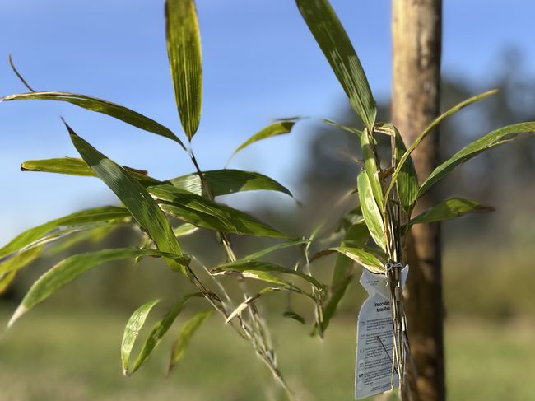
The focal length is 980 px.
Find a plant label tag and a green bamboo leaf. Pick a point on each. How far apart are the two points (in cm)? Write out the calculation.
Plant label tag: at (374, 338), depth ~ 84.2 cm
Green bamboo leaf: at (77, 270), depth ~ 76.2 cm
Gap in the image plane ~ 24.1 cm
Depth gap = 84.2 - 76.2 = 8.0 cm
Total distance = sqrt(gap in the image plane**2 + depth gap**2) = sqrt(24.1**2 + 8.0**2) = 25.4 cm
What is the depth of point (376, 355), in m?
0.85
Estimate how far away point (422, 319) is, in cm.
101.3
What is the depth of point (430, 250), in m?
1.00
